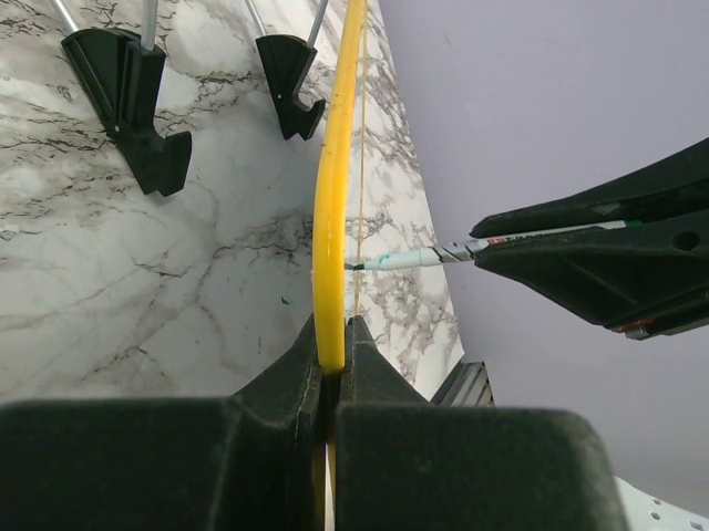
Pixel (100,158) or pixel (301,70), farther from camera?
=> pixel (301,70)
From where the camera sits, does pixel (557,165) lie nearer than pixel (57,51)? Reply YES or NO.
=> NO
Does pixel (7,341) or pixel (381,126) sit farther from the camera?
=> pixel (381,126)
